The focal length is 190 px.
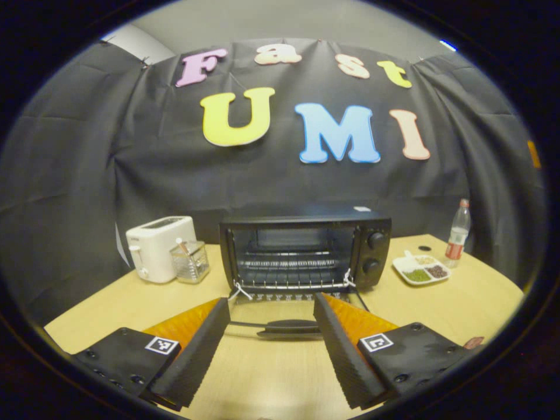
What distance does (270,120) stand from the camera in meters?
0.755

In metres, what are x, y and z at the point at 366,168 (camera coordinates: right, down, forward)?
(0.379, -0.204, 0.741)

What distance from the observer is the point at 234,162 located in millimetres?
768

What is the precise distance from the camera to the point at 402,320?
0.851 feet

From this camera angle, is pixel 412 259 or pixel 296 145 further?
pixel 296 145

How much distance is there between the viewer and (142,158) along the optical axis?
2.454ft

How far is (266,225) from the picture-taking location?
0.375 m

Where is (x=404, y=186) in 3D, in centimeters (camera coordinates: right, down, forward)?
(58.1, -12.5, 72.3)

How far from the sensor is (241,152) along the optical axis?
2.494ft

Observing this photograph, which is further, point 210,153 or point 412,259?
point 210,153

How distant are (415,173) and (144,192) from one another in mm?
1341

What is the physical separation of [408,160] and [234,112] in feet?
2.850

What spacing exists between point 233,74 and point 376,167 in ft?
3.067

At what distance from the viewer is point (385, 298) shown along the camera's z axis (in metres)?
0.352

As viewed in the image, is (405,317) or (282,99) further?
(282,99)

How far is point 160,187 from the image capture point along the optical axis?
0.773 metres

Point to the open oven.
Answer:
(304,250)

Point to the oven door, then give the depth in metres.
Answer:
[278, 318], 0.335 metres

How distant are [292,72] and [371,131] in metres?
0.541
